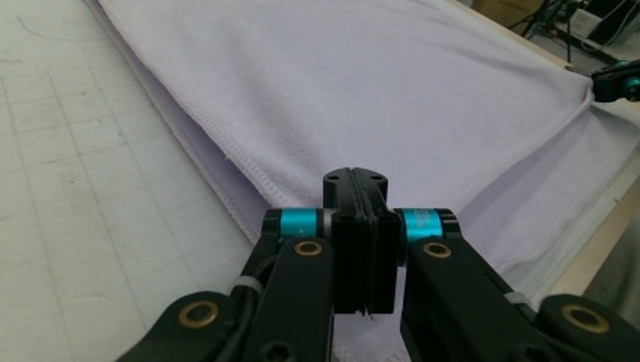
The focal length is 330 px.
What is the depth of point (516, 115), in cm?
26.4
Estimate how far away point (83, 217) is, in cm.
13.1
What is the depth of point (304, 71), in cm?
22.9
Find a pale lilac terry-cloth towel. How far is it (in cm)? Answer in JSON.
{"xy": [323, 86], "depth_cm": 22.4}
